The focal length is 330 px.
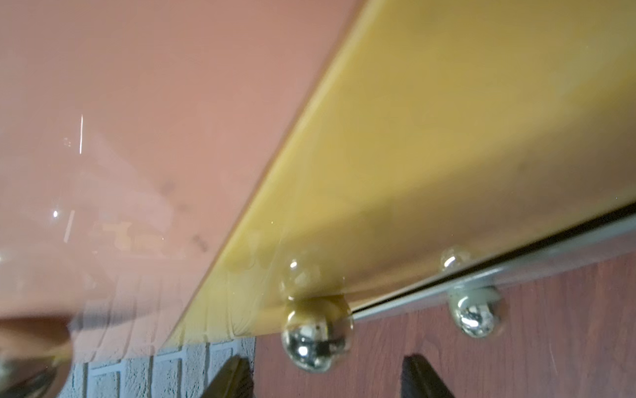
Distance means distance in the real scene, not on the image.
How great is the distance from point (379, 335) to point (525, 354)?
12.5cm

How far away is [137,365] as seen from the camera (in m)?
0.559

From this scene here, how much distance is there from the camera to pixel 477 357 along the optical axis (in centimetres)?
20.1

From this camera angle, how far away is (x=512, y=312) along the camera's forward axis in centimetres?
18.3

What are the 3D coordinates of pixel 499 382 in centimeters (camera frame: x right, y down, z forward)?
(10.4, 9.7, 18.9)

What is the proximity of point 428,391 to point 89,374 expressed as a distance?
2.029 ft

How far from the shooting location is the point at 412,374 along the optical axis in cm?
9.0

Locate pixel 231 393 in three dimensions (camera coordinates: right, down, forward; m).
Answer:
(-0.019, 0.041, 0.077)

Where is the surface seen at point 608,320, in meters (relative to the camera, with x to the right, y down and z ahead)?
(0.129, 0.050, 0.145)

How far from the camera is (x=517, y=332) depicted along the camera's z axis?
0.180 metres

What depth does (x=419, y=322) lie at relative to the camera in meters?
0.243

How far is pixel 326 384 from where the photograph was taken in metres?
0.356

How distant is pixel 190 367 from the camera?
1.971ft

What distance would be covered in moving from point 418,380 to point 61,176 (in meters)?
0.086

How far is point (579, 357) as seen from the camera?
0.506ft
